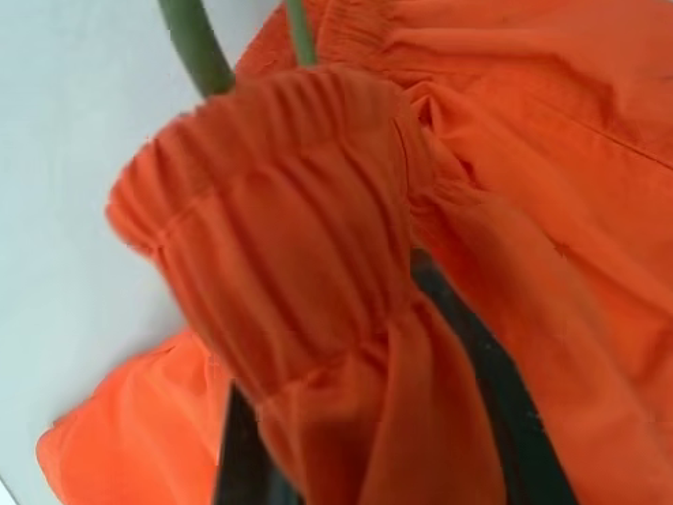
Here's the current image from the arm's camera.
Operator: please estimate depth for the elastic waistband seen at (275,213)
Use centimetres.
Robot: Roughly 6.8 centimetres from the viewpoint.
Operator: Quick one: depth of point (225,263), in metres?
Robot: It's roughly 0.069 metres from the lens.
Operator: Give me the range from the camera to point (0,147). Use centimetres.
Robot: About 27.4 centimetres from the camera.
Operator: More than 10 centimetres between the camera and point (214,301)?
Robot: no
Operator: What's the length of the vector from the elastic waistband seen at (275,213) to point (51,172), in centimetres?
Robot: They're about 24.6 centimetres apart.
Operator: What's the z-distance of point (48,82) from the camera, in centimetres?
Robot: Its depth is about 26.3 centimetres.
